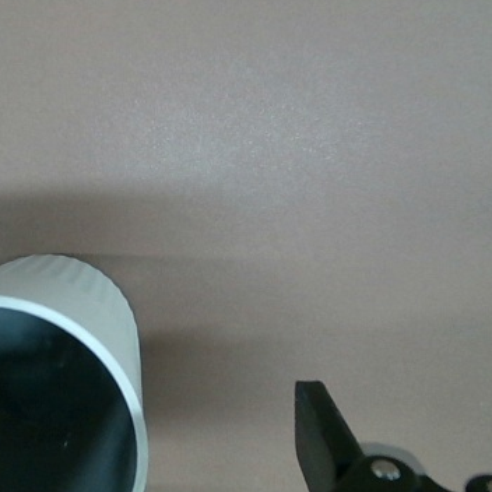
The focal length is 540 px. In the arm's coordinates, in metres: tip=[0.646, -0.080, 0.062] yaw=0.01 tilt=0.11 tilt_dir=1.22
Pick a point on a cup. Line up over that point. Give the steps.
Cup: at (73, 294)
Spot straight below the gripper: (137, 393)
Error right in the picture ≈ -0.020 m
Error up in the picture ≈ 0.029 m
Picture right, in the arm's axes = (cos(yaw), sin(yaw)) = (cos(0.01), sin(0.01)) = (1.000, 0.010)
Picture up, in the arm's axes = (-sin(yaw), cos(yaw)) = (-0.010, 1.000)
Move = error right * picture right + error up * picture up = -0.020 * (1.000, 0.010) + 0.029 * (-0.010, 1.000) = (-0.020, 0.029) m
New position = tip + move = (0.646, -0.080) + (-0.020, 0.029) = (0.626, -0.051) m
Distance to move = sqrt((-0.020)^2 + 0.029^2) = 0.035 m
Already lined up (within 0.02 m)? 0.035 >= 0.02, so no
